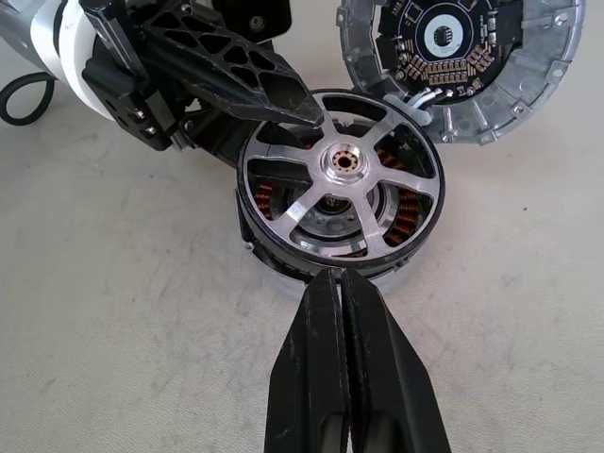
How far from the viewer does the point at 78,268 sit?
0.198 meters

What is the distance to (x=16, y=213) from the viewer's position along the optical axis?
0.225 metres

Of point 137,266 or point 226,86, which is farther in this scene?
point 137,266

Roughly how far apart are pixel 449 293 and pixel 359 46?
117 millimetres

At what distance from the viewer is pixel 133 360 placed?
0.170 metres

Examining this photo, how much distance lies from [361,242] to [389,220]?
1.5 centimetres

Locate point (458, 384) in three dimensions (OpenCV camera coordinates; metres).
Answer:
(0.065, 0.065, 0.150)

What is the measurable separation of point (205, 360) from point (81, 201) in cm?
13.0

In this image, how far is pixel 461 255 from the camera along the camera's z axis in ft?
0.571

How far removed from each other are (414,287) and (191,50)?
0.440 feet

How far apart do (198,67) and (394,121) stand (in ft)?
0.267

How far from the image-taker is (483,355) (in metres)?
0.154

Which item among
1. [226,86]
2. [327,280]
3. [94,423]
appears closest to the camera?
[327,280]

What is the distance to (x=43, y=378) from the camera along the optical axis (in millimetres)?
170

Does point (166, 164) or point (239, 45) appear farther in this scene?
point (166, 164)

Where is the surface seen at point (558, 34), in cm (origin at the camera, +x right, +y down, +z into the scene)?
(8.2, -6.0, 11.6)

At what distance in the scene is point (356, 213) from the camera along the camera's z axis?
143 millimetres

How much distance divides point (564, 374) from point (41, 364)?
229 millimetres

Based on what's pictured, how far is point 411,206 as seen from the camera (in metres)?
0.148

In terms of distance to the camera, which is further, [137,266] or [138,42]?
[137,266]

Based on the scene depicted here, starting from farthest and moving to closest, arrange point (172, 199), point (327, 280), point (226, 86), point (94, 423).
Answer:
1. point (172, 199)
2. point (94, 423)
3. point (226, 86)
4. point (327, 280)

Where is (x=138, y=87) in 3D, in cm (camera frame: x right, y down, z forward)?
(-6.0, -5.2, 13.9)

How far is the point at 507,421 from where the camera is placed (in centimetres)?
14.1
